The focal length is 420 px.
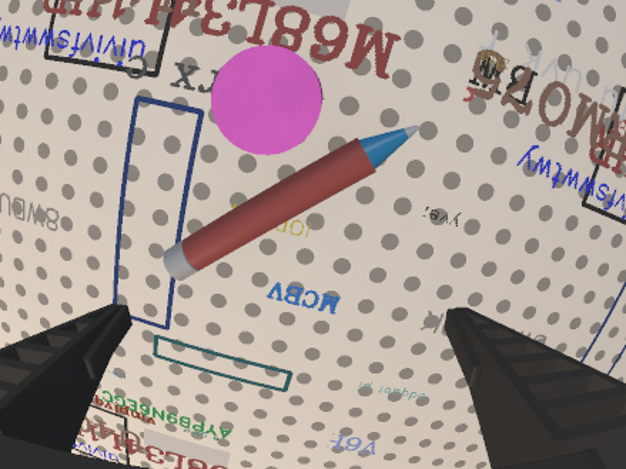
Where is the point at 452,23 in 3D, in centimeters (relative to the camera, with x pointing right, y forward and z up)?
(6.7, 17.7, 10.3)

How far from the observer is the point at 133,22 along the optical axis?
0.591 ft

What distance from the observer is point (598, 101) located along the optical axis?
0.606ft

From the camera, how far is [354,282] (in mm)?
227

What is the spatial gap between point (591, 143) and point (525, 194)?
0.051m

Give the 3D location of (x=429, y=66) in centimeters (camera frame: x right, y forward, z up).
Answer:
(5.6, 18.5, 8.2)

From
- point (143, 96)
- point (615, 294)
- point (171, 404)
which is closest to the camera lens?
point (143, 96)

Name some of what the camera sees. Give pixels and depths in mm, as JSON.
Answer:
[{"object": "cylinder", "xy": [265, 100], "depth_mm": 154}, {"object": "marker", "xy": [283, 201], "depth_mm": 193}]

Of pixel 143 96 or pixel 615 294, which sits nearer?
pixel 143 96

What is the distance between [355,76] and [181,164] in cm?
9.8

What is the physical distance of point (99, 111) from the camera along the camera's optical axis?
0.197 m

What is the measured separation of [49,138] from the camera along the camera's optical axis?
0.202 meters

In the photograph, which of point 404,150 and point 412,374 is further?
point 412,374

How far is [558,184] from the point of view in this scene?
203mm

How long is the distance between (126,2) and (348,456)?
1.071 feet

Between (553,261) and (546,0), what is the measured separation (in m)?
0.148

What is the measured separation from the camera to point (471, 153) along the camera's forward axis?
0.655 feet

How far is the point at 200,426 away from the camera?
0.897 ft
